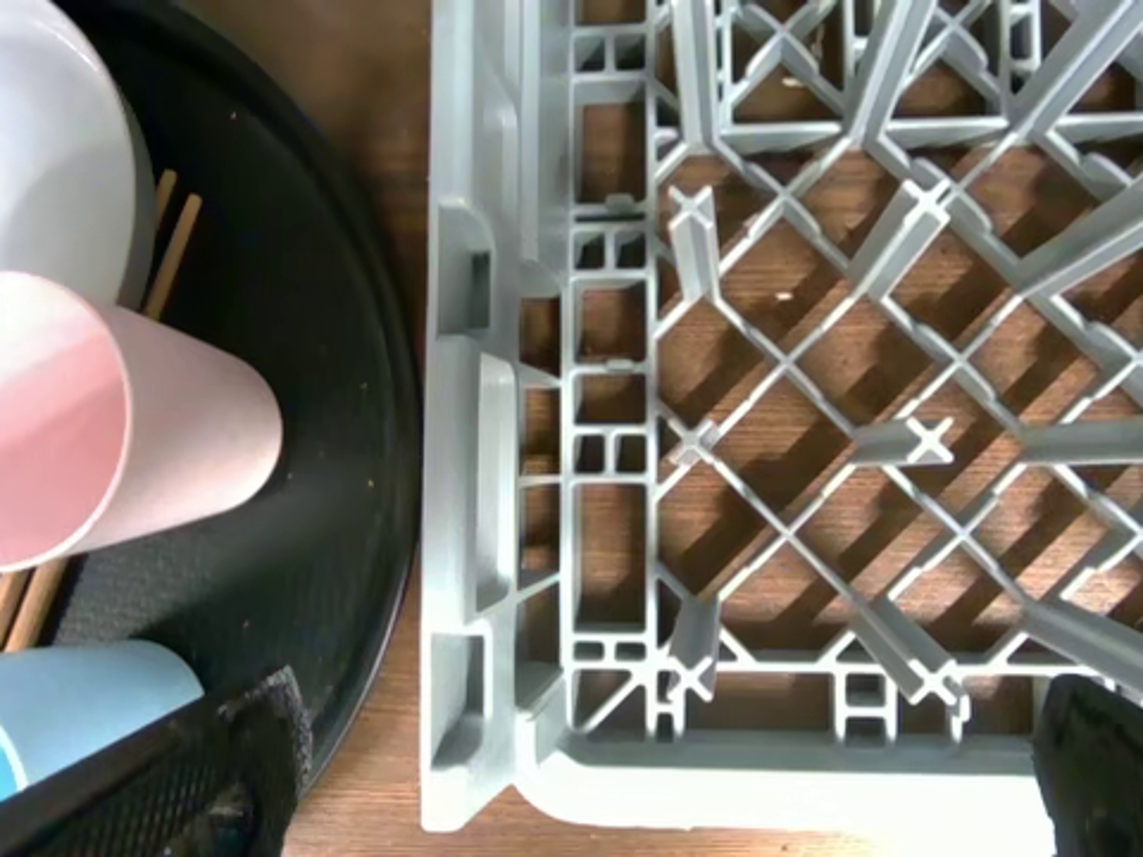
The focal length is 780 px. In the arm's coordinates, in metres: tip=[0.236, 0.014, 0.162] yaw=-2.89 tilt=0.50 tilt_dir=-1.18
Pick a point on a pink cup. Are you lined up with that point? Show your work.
Pink cup: at (55, 429)
Going straight down, the gripper lands at: (706, 560)
Offset right in the picture ≈ -0.207 m
Offset up in the picture ≈ 0.042 m
Picture right, in the arm's axes = (cos(yaw), sin(yaw)) = (cos(-2.89), sin(-2.89)) = (-0.969, -0.249)
Picture up, in the arm's axes = (-sin(yaw), cos(yaw)) = (0.249, -0.969)
Move = offset right × picture right + offset up × picture up = -0.207 × (-0.969, -0.249) + 0.042 × (0.249, -0.969) = (0.211, 0.011) m
Goal = tip + move = (0.236, 0.014) + (0.211, 0.011) = (0.447, 0.025) m
Length of the move = √(0.211² + 0.011²) = 0.211 m
Lined up (within 0.02 m)? 0.211 ≥ 0.02, so no
